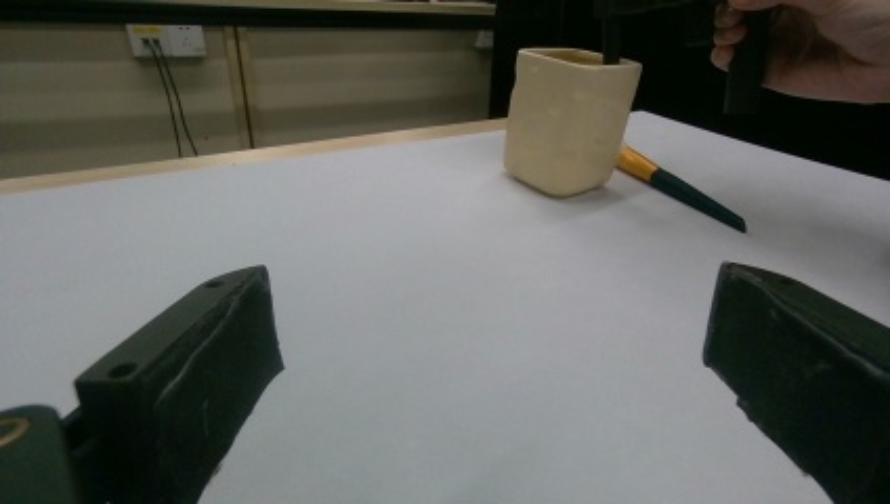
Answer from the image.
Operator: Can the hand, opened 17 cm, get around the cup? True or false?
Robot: true
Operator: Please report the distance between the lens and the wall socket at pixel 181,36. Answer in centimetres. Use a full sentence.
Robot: From the lens, the wall socket at pixel 181,36 is about 121.2 cm away.
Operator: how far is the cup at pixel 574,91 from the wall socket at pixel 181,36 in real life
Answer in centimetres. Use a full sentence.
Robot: The straight-line distance between the wall socket at pixel 181,36 and the cup at pixel 574,91 is 127.1 cm.
